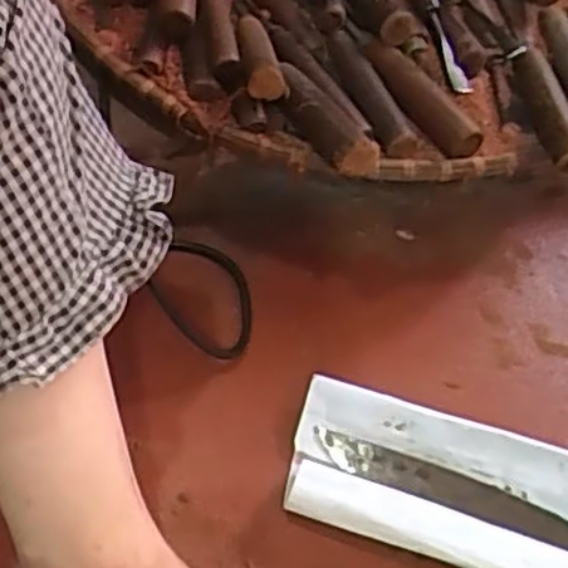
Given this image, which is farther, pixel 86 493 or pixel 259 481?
pixel 259 481

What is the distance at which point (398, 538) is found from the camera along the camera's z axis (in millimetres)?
508

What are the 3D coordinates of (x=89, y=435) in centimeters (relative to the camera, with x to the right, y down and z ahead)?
(-10.2, 7.9, 43.0)

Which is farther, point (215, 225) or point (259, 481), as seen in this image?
point (215, 225)

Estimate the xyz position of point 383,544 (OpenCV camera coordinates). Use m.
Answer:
(0.058, 0.156, 0.525)

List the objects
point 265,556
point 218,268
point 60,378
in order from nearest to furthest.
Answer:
point 60,378, point 265,556, point 218,268

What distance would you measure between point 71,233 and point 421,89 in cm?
28.1

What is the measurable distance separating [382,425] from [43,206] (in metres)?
0.28

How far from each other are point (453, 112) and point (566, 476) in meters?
0.24

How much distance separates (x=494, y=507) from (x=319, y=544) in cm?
11.1

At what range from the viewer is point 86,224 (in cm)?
41.7

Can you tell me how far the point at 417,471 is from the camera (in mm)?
549

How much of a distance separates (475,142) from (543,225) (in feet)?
0.55

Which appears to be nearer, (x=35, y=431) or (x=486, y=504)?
(x=35, y=431)

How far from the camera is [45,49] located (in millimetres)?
386

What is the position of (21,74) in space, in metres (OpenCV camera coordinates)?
(-0.122, -0.097, 0.364)

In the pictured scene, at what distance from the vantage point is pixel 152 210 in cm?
45.0

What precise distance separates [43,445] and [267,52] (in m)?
0.29

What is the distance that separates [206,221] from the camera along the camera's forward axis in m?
0.63

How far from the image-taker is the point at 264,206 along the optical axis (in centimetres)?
64.2

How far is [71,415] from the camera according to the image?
1.386 ft

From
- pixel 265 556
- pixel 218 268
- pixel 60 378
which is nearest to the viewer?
pixel 60 378

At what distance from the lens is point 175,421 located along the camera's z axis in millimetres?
558
